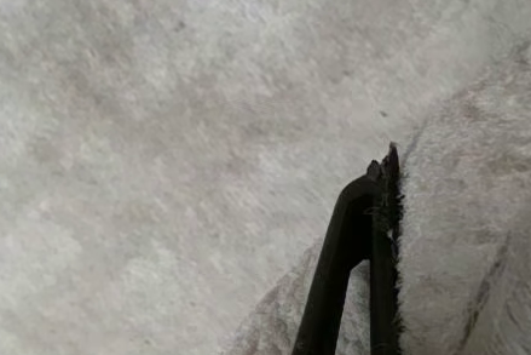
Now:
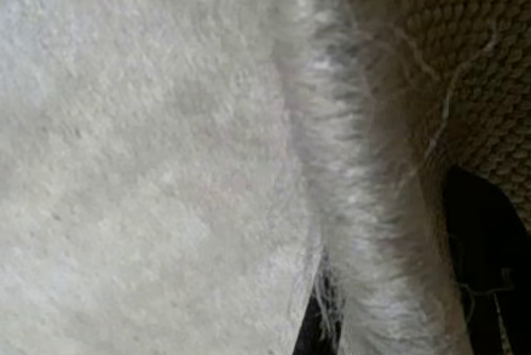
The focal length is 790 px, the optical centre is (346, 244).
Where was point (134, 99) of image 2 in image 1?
[6, 147]
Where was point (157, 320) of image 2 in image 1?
[63, 316]
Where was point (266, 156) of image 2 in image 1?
[102, 191]
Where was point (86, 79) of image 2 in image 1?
out of view
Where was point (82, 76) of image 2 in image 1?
out of view
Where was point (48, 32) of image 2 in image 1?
out of view
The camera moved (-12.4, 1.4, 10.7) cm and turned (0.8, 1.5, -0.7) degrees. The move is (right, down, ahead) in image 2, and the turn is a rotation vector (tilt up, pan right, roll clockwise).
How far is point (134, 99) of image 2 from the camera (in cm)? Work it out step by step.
Same point in image 1: (6, 147)
Lens distortion: small
Corrected for the turn = (6, 147) rotated by (-0.8, -1.5, 0.7) degrees = (-17, 153)
Shift in x = -17 − 134 = -151 px
Pixels from centre = -17 − 346 = -363 px
Depth = (focal length × move right − pixels from centre × move ahead) / shift = (790 × (-12.4) − (-363) × 10.7) / (-151) = (-9796 − (-3884.1)) / (-151) = -5911.9 / (-151) = 39.2 cm
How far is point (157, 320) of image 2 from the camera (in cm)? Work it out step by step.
Same point in image 1: (63, 316)
Lens distortion: small
Corrected for the turn = (63, 316) rotated by (-0.8, -1.5, 0.7) degrees = (38, 324)
Shift in x = 38 − 157 = -119 px
Pixels from centre = 38 − 346 = -308 px
Depth = (focal length × move right − pixels from centre × move ahead) / shift = (790 × (-12.4) − (-308) × 10.7) / (-119) = (-9796 − (-3295.6)) / (-119) = -6500.4 / (-119) = 54.6 cm
